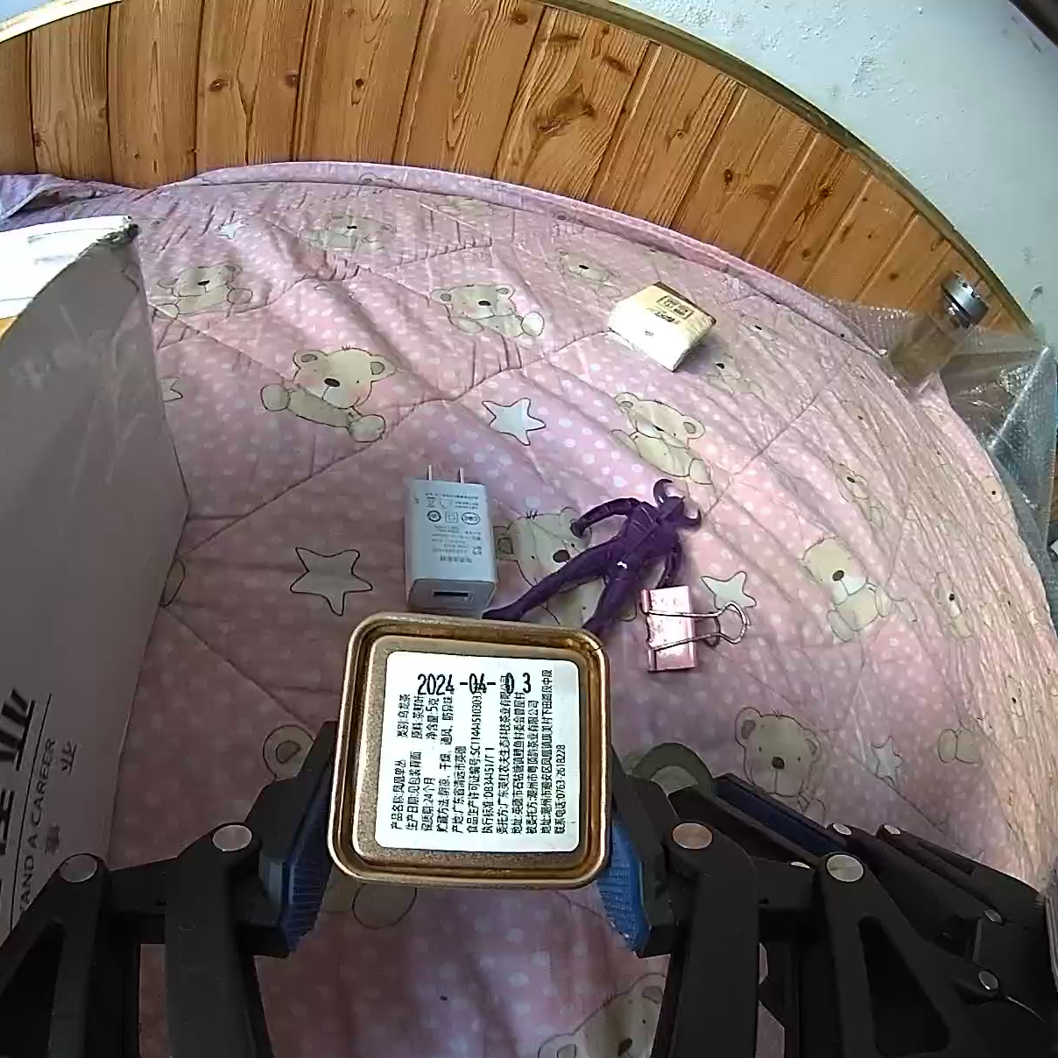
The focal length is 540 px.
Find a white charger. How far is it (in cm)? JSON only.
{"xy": [448, 548], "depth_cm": 18.4}
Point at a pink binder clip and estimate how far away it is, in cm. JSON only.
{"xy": [672, 627], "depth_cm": 19.8}
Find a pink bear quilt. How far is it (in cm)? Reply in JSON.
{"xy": [374, 369], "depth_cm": 24.4}
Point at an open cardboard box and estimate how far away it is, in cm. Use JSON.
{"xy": [6, 614], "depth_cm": 7.4}
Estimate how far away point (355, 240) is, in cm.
31.1
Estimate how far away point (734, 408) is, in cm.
30.4
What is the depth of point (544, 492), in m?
0.22
